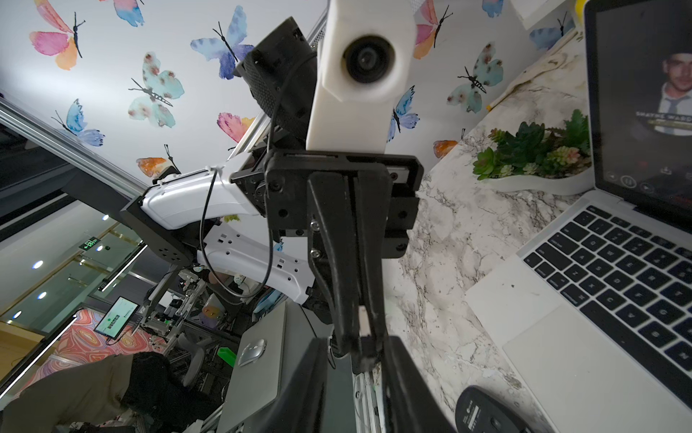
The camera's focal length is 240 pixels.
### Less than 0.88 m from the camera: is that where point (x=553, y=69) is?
Yes

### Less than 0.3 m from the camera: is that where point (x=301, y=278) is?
No

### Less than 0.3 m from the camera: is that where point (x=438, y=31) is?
No

